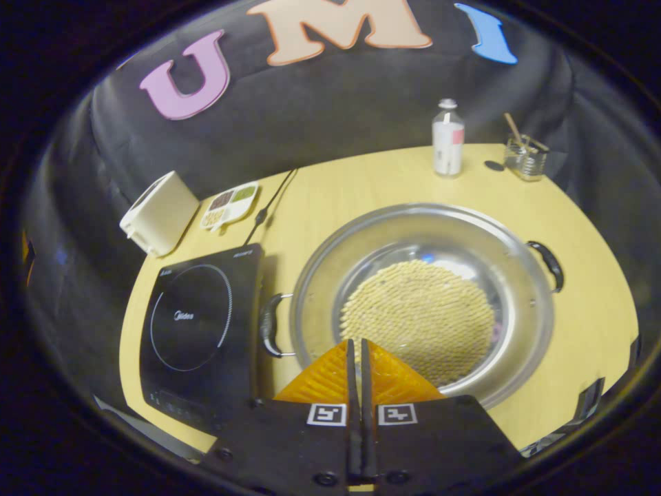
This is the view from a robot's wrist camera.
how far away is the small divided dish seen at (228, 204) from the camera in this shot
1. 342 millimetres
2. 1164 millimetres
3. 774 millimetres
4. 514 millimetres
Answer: 4.
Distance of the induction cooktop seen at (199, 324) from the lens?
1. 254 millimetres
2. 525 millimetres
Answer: 1.
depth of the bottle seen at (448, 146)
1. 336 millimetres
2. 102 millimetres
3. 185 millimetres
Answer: 1.
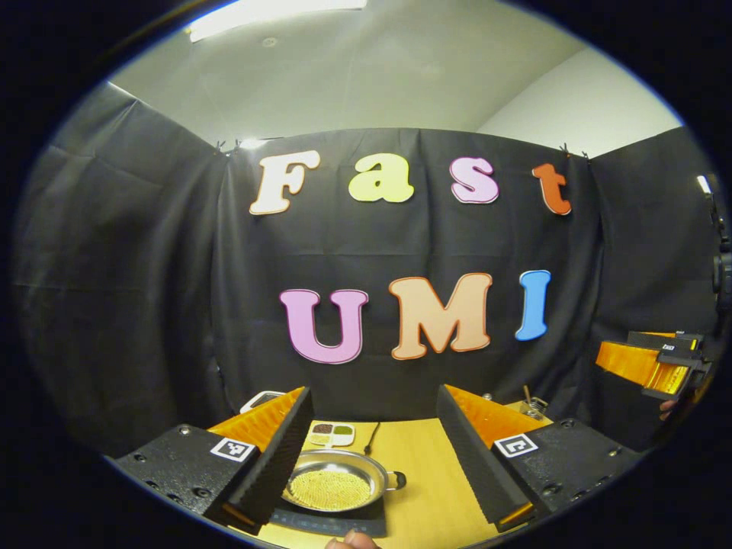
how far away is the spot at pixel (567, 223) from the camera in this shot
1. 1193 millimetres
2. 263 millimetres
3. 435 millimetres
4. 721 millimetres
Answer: 4.
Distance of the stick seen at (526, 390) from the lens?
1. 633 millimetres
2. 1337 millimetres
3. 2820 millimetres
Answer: 1.
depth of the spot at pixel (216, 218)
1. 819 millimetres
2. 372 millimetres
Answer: 1.
